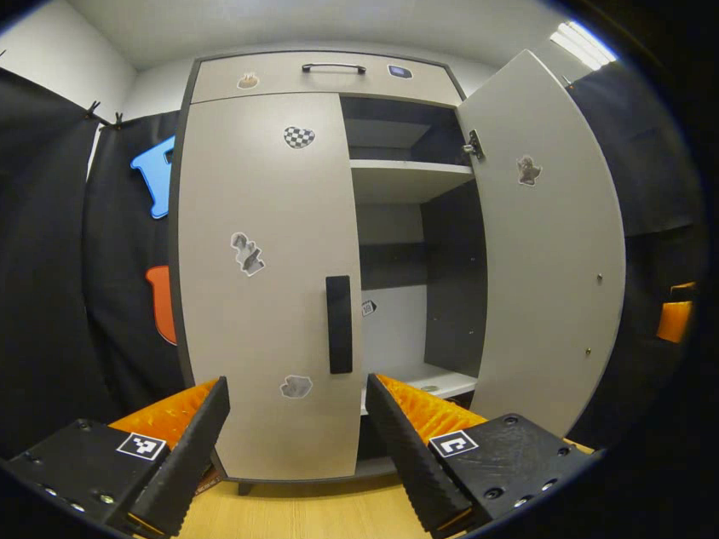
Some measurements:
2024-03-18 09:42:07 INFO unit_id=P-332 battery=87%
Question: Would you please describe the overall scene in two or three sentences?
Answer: A tall, pale cabinet with a dark frame stands against a wall, with its left door closed and its right door open to show shelves inside. Black fabric hangs on both sides, with blue and red-orange shapes visible on the left. Two gripper fingers with orange parts and printed square markers reach in from the bottom of the view.

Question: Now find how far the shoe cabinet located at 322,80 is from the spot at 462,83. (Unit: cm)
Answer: 29.4 cm

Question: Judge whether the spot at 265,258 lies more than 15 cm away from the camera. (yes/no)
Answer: yes

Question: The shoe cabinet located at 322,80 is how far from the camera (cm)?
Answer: 35.6 cm

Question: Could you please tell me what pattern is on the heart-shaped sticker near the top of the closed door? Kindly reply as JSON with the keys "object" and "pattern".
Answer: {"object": "heart-shaped sticker", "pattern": "black and white checkered"}

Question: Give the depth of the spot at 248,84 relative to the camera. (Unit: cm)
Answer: 32.6 cm

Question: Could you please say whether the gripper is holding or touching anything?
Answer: The gripper does not appear to be holding anything, as its fingers are open and empty.

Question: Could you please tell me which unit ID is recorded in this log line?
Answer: P-332

